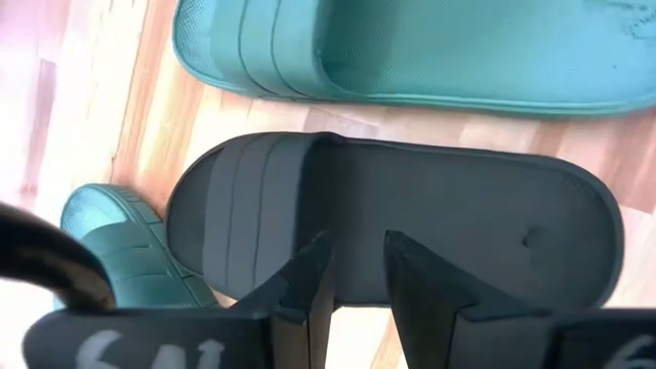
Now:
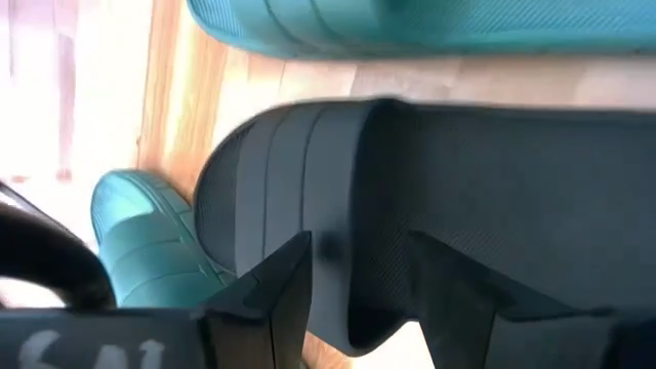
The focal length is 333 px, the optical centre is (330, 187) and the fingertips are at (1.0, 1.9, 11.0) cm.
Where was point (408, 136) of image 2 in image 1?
[341, 163]
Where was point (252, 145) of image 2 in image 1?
[223, 163]
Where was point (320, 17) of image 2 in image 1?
[281, 74]
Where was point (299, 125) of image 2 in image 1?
[261, 148]
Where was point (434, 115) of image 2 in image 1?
[360, 146]
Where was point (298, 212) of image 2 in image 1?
[257, 222]
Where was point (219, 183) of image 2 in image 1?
[191, 197]
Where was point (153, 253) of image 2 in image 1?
[122, 257]
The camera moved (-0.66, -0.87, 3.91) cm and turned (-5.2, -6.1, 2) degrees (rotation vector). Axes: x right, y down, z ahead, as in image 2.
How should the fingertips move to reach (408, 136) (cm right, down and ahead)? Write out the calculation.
Match in image 1: (341, 163)
Lens distortion: small
Without the rotation = (341, 163) rotated by (5.2, 6.1, -2) degrees = (376, 131)
Parallax in x = 376 - 408 = -32 px
Pixels from centre = 376 - 330 = 46 px
Depth = (focal length × move right - pixels from centre × move ahead) / parallax = (333 × (-0.66) - 46 × 3.91) / (-32) = (-219.78 - 179.86) / (-32) = -399.64 / (-32) = 12.5 cm
Right of the camera = (x - centre x) × depth / focal length = (408 - 330) × 12.5 / 333 = 2.9 cm
Down from the camera = (y - centre y) × depth / focal length = (136 - 187) × 12.5 / 333 = -1.9 cm
Offset = (right, down, depth) - fingertips = (2.9, -1.9, 12.5) - (1.0, 1.9, 11.0) = (1.9, -3.8, 1.5) cm
Between the fingers? no
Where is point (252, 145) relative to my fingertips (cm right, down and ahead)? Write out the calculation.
Match in image 1: (223, 163)
Lens distortion: small
Without the rotation = (223, 163) rotated by (5.2, 6.1, -2) degrees = (259, 137)
Parallax in y = 137 - 145 = -8 px, too small to triangulate
Depth by eye ≈ 13.5 cm
Right of the camera = (x - centre x) × depth / focal length = (252 - 330) × 13.5 / 333 = -3.2 cm
Down from the camera = (y - centre y) × depth / focal length = (145 - 187) × 13.5 / 333 = -1.7 cm
Offset = (right, down, depth) - fingertips = (-3.2, -1.7, 13.5) - (1.0, 1.9, 11.0) = (-4.2, -3.6, 2.5) cm
Between the fingers? no
